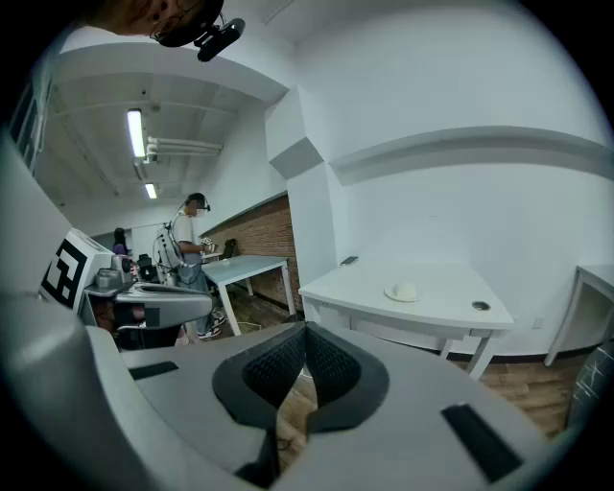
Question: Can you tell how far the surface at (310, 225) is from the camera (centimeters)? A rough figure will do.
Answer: 109 cm

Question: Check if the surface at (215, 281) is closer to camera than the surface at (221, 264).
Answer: yes

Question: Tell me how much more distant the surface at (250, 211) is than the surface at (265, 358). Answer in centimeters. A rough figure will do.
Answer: 194 cm

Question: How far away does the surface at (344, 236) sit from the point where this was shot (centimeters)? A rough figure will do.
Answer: 106 cm

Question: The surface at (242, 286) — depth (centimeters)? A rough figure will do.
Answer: 277 cm

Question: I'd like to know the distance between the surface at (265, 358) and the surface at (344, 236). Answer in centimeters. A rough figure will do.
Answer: 105 cm

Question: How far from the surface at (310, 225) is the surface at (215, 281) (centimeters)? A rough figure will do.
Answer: 94 cm

